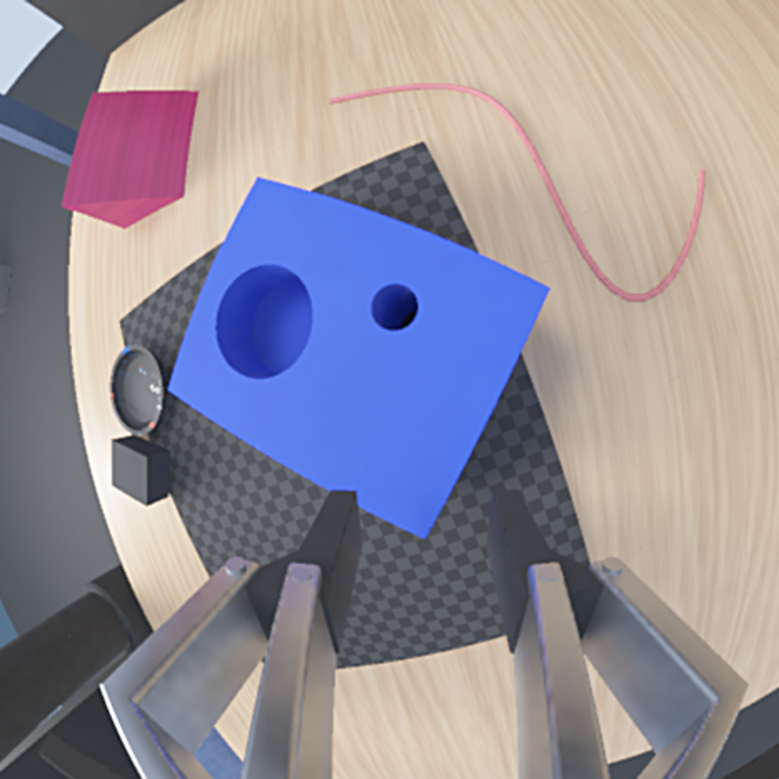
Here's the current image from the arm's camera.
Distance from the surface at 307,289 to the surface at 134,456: 19.1 centimetres
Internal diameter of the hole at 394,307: 1.9 centimetres
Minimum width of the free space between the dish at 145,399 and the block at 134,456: 0.5 centimetres
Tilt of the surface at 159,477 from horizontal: 90 deg
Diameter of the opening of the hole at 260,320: 4.9 centimetres
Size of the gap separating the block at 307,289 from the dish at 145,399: 6.3 centimetres
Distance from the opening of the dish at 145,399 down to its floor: 0.9 centimetres
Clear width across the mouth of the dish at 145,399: 6.0 centimetres
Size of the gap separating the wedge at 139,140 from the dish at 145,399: 11.0 centimetres
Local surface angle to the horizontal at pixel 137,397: 0 deg
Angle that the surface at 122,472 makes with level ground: 0 deg
